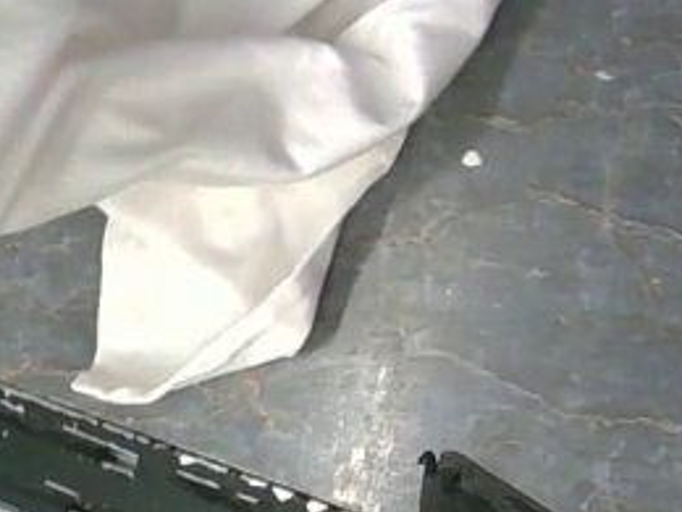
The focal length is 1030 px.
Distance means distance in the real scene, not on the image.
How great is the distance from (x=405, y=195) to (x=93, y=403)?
0.587ft

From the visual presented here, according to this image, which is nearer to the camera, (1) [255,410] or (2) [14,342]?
(1) [255,410]

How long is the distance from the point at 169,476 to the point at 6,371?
0.354 ft

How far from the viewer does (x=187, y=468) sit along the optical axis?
1.497ft

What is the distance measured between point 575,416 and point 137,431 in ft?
0.645

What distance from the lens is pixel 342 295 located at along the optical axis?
1.425ft

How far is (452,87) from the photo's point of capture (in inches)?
16.66

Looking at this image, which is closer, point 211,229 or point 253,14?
point 253,14

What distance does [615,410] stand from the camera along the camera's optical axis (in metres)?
0.391

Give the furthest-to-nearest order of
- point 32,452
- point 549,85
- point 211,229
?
point 32,452
point 211,229
point 549,85

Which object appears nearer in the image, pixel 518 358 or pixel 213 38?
pixel 213 38

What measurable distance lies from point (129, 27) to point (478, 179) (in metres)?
0.151

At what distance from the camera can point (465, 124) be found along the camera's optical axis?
0.420m

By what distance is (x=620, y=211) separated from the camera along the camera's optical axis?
0.396 meters

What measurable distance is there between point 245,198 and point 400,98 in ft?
0.300

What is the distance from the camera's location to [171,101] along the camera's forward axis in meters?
0.333

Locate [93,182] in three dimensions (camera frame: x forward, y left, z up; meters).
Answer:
(0.321, 0.079, 0.023)

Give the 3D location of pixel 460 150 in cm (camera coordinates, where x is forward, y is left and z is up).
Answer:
(42.0, -4.5, 4.0)

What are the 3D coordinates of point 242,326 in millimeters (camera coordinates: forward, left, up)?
(416, 40, -29)

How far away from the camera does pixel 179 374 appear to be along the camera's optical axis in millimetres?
430

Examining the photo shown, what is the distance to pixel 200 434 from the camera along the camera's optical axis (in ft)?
1.494

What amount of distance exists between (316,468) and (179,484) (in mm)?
69

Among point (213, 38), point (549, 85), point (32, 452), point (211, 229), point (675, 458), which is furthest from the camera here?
point (32, 452)
